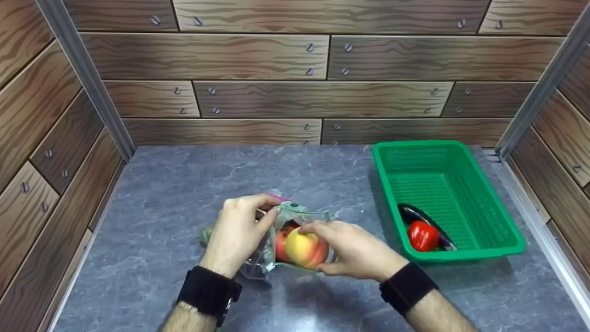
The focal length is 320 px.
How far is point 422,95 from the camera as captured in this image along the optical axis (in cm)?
88.7

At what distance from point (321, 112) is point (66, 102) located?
0.630 meters

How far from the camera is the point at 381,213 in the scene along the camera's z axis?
83.9cm

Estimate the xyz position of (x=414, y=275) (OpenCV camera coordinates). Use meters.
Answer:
(0.189, 0.173, 0.497)

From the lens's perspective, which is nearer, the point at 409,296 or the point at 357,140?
the point at 409,296

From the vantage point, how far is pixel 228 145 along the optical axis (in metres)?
1.014

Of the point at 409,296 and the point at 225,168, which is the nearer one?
the point at 409,296

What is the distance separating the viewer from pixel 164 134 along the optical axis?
0.979m

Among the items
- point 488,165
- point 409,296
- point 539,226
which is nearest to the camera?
point 409,296

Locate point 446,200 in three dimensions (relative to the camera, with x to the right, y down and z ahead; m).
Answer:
(0.419, 0.094, 0.867)

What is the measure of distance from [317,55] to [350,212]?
0.412m

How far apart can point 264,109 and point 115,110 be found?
1.353ft

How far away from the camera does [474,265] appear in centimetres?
74.4

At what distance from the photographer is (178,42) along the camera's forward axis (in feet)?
2.514

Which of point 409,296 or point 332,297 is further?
point 332,297

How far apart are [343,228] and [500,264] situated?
18.20 inches

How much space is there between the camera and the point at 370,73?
83.2 centimetres

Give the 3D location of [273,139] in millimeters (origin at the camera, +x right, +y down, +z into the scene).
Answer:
(-69, -83, 1007)

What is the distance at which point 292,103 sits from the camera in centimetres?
89.6

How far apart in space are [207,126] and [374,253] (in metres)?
0.649

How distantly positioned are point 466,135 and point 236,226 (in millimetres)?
835

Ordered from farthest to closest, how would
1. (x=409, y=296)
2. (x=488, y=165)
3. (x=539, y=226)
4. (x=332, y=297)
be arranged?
(x=488, y=165)
(x=539, y=226)
(x=332, y=297)
(x=409, y=296)

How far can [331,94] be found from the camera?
872 mm
